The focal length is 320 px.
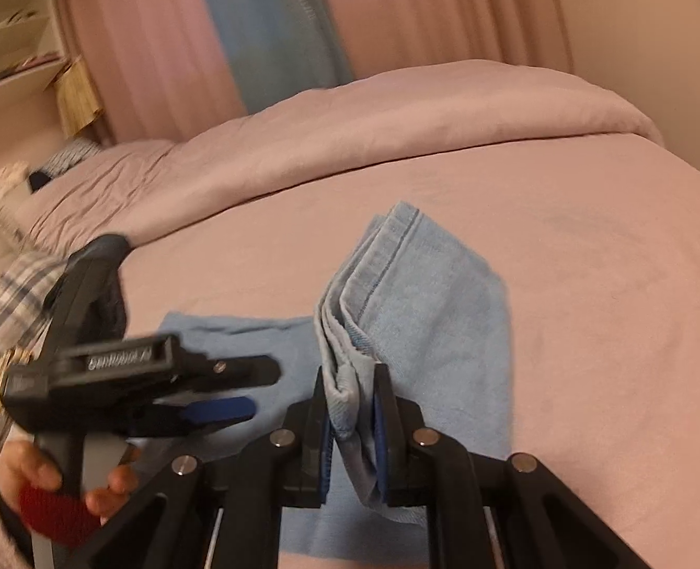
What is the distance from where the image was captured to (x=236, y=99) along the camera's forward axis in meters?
1.161

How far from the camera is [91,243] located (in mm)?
564

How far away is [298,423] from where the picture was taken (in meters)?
0.085

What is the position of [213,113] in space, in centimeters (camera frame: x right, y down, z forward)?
(-60.8, -76.8, 120.2)

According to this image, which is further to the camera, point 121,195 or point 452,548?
point 121,195

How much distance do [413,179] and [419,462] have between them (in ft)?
1.366

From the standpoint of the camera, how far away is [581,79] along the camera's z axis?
49.4cm

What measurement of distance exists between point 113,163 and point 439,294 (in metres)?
1.283

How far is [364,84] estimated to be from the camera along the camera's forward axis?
905mm

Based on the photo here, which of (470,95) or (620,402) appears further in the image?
(470,95)

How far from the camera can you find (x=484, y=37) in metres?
0.898

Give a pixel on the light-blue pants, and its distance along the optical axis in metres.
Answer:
(437,308), 0.178 metres

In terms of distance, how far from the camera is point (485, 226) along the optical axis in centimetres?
30.1

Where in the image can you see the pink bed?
(615, 318)

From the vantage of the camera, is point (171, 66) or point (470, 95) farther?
point (171, 66)

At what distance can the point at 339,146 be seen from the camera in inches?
19.67

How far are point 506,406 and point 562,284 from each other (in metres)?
0.120

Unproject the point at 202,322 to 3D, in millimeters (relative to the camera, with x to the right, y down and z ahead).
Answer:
(-155, 39, 311)

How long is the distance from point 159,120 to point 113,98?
1.151 ft
